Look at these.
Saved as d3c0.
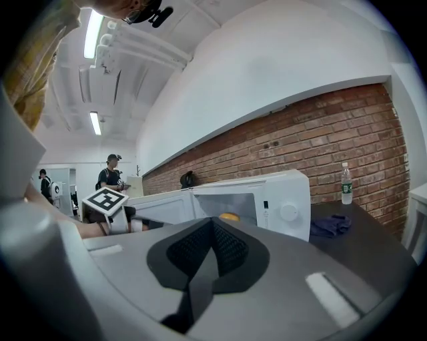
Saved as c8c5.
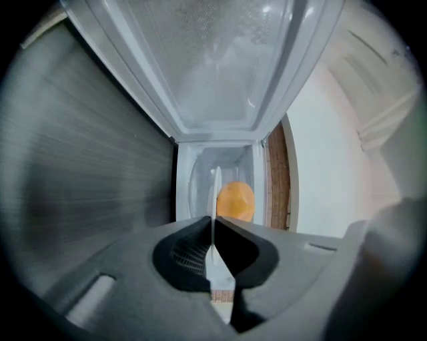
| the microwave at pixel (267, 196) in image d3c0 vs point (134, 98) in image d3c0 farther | Point (134, 98) in image d3c0 |
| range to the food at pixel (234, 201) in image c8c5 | 140 mm |
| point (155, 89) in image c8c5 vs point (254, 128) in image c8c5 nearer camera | Point (155, 89) in image c8c5 |
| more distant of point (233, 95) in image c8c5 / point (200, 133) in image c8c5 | Point (200, 133) in image c8c5 |
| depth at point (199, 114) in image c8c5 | 179 mm |
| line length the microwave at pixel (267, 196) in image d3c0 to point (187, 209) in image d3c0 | 339 mm |
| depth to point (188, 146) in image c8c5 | 275 mm |
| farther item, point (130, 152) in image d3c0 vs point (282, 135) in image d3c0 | Point (130, 152) in image d3c0 |
